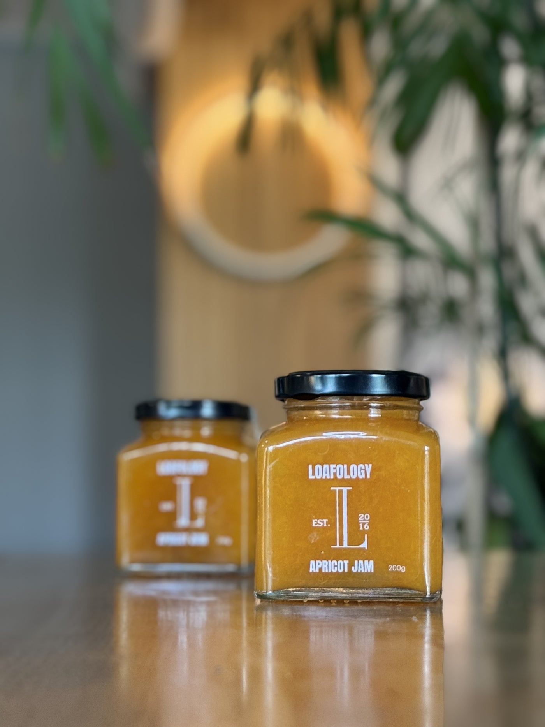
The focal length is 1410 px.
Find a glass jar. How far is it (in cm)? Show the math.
Pixel: (349, 491)
Endpoints: (345, 600), (354, 371)
Size in the image = √((354 − 345)² + (600 − 371)²) = 229 px
True size ≈ 8.8 cm
Distance from the camera = focal length × true size / size in the image = 1410 × 8.8 / 229 = 54.2 cm
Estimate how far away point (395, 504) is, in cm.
54.2
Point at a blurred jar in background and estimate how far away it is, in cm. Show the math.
Pixel: (188, 489)
Endpoints: (175, 572), (201, 400)
Size in the image = √((201 − 175)² + (572 − 400)²) = 174 px
True size ≈ 7.9 cm
Distance from the camera = focal length × true size / size in the image = 1410 × 7.9 / 174 = 64.0 cm
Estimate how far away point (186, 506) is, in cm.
63.7
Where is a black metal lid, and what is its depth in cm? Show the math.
Pixel: (352, 384)
Endpoints: (275, 384), (429, 383)
Size in the image = √((429 − 275)² + (384 − 383)²) = 154 px
True size ≈ 6.0 cm
Distance from the camera = focal length × true size / size in the image = 1410 × 6.0 / 154 = 54.9 cm
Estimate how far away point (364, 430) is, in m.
0.55
